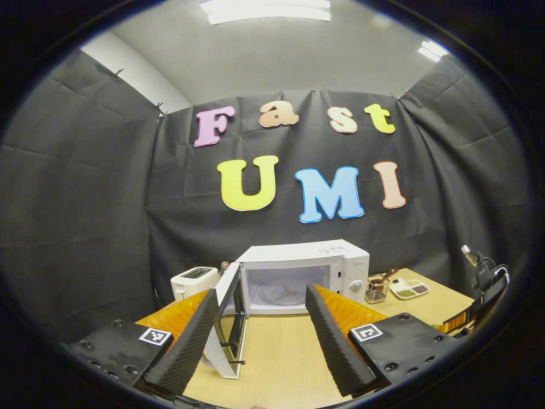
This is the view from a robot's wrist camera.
The point at (230,78) sits deeper in the scene than the point at (311,270), by 134.9cm.
The range from the camera to the microwave @ (305,275) is 66.5cm.
As far as I can tell, the point at (325,321) is 8.5cm from the camera.
Ranking the point at (221,289) and the point at (174,187) by depth, the farther comes out as the point at (174,187).
The distance from the camera to the point at (157,299) is 89.2cm.
Measured from the camera, the point at (191,165) is 105.7cm away.
